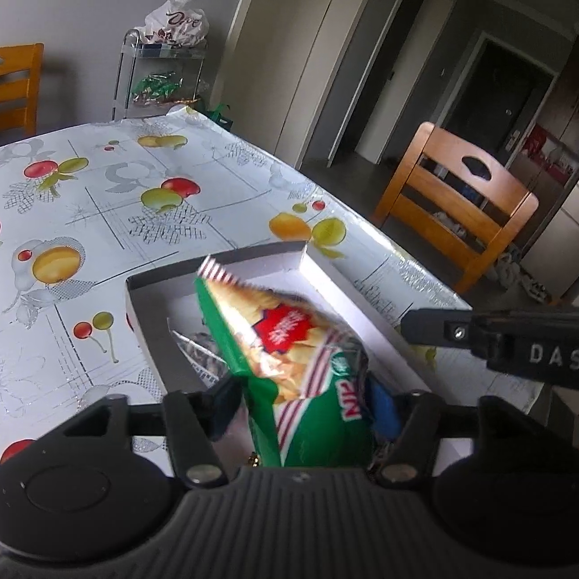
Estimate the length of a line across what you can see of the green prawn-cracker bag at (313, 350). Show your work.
Actual size ≈ 4.6 cm
Edge pixels: (246, 377), (353, 335)
Size in the image = √((353 - 246)² + (377 - 335)²) = 115 px
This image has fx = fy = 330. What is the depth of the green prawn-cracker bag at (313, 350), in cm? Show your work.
Distance from the camera = focal length · actual size / size in the image = 330 · 4.6 / 115 = 13.2 cm
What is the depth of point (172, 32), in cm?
86.2
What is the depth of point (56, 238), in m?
0.280
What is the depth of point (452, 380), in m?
0.321
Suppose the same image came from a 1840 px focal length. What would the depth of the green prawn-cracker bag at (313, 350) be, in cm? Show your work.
Distance from the camera = focal length · actual size / size in the image = 1840 · 4.6 / 115 = 73.6 cm
